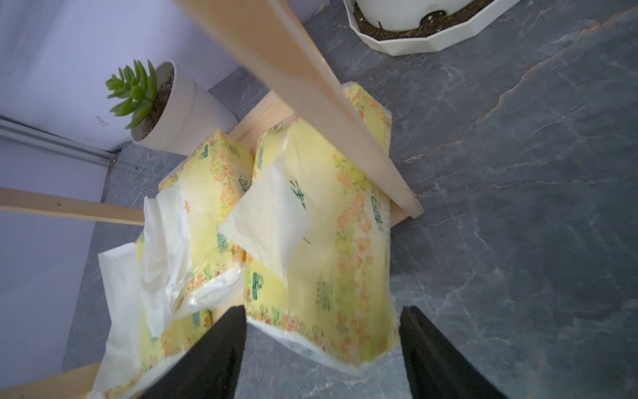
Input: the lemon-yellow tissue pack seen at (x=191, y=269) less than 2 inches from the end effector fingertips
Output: no
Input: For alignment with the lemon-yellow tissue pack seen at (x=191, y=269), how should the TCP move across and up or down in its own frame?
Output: left: 3.8 inches and down: 1.3 inches
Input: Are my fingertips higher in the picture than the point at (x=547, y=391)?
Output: yes
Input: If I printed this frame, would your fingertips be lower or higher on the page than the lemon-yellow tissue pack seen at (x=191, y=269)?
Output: lower
